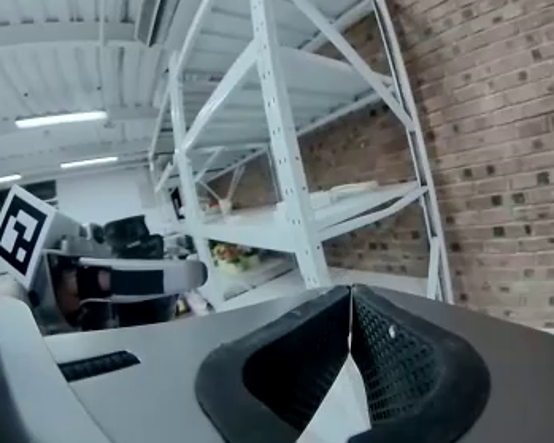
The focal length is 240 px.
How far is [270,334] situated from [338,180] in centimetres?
124.2

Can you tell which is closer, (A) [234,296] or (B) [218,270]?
(A) [234,296]

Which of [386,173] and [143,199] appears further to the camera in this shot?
[143,199]

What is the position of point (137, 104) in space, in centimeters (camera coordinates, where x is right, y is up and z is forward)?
(-238.7, 176.7, 356.3)

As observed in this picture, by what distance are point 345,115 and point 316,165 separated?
36.4 cm

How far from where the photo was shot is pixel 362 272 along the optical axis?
118.7cm

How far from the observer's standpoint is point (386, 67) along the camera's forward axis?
0.807 metres

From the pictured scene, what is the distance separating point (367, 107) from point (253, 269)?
1361 millimetres

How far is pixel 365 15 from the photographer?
0.789 meters

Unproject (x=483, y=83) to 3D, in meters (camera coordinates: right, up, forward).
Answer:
(0.680, 0.452, 0.515)

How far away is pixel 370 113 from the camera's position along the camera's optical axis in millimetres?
950

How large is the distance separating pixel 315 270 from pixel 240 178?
73.16 inches

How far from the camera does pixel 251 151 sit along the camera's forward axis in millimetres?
1826

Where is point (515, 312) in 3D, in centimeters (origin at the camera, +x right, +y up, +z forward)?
(88.8, -42.4, 64.4)

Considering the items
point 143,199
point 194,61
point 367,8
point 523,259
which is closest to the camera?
point 523,259

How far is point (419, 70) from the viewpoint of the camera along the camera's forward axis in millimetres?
690

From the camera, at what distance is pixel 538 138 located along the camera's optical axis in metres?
0.427

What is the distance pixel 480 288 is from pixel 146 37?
2.835 metres

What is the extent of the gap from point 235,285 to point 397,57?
1460mm

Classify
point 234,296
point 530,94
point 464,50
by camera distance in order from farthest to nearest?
point 234,296
point 464,50
point 530,94

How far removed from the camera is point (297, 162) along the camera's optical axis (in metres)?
0.447

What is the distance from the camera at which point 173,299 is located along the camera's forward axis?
0.222 metres
